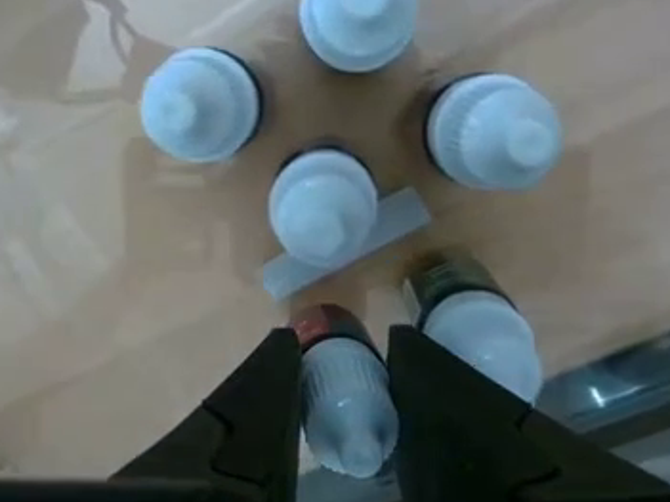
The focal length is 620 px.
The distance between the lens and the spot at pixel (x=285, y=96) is 13.0 cm.
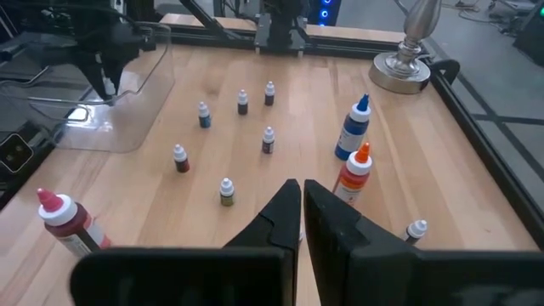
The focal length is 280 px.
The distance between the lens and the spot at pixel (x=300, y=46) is 67.5 cm.
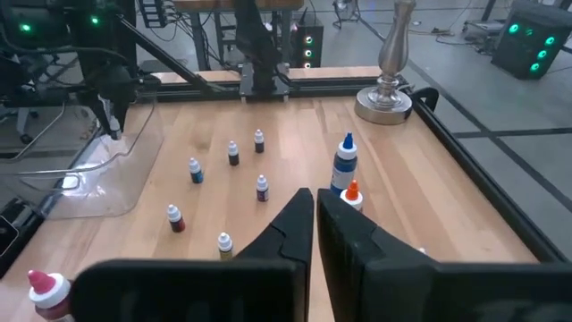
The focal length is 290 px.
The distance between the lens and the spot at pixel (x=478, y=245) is 40.9 cm.
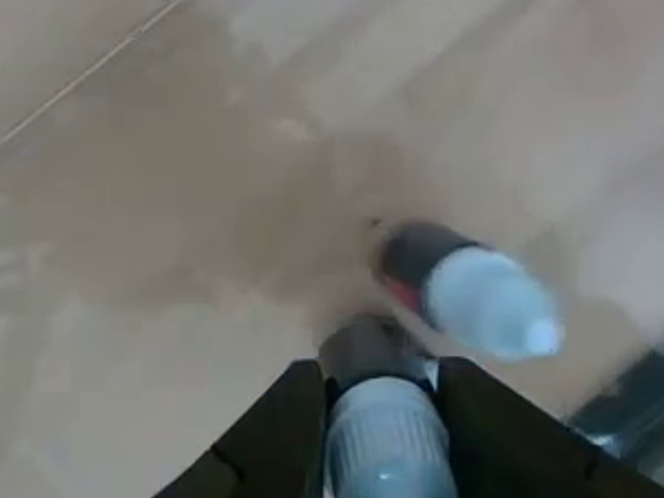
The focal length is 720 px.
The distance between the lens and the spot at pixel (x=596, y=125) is 16.6 cm.
